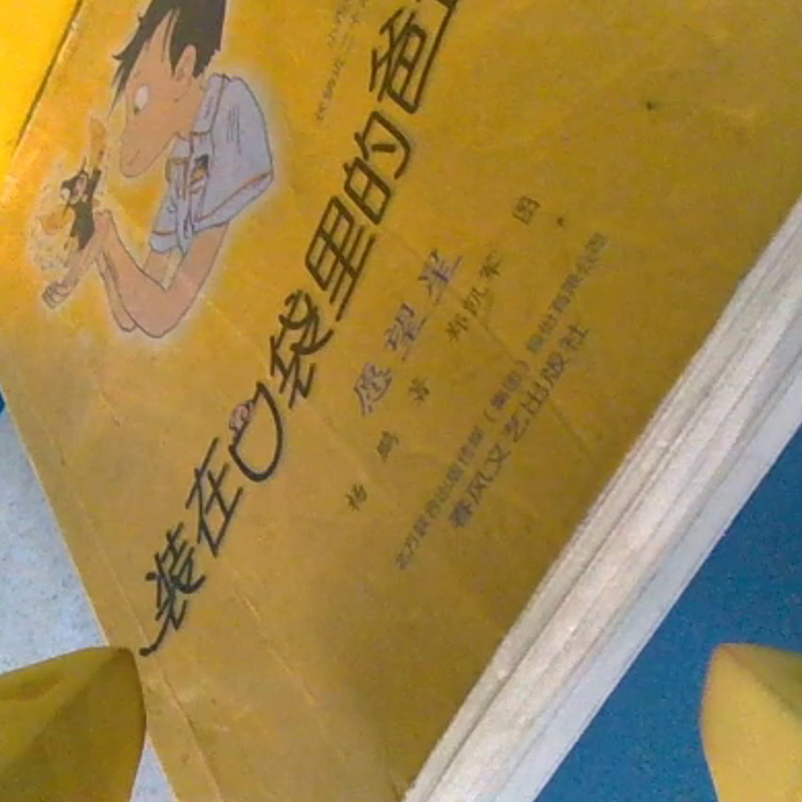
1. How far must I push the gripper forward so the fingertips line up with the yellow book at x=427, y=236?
The yellow book at x=427, y=236 is 4.0 centimeters ahead.
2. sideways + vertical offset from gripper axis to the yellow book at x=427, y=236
The gripper should go 0.1 centimeters right and 4.2 centimeters up.
